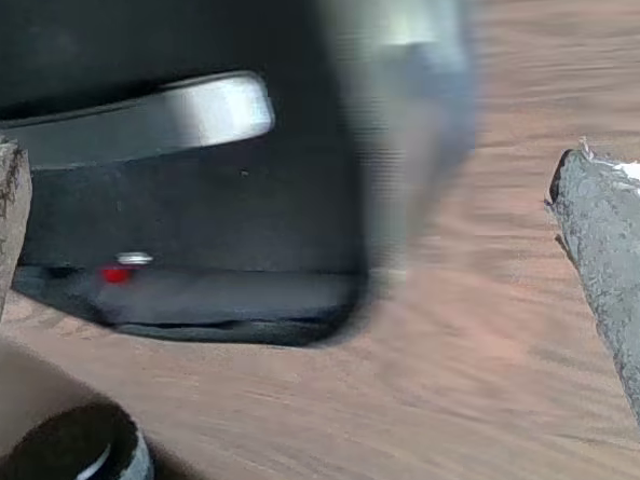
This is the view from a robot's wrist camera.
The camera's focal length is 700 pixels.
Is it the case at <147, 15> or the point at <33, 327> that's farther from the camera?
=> the point at <33, 327>
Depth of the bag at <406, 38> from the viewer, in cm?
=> Approximately 39.3 centimeters.
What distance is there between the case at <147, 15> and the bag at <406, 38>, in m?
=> About 0.166 meters apart.
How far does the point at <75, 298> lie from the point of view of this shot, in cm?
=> The point at <75, 298> sits about 39.6 centimeters away.
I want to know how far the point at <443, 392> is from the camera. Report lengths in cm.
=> It's 51.3 centimeters away.
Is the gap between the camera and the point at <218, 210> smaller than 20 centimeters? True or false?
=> False.
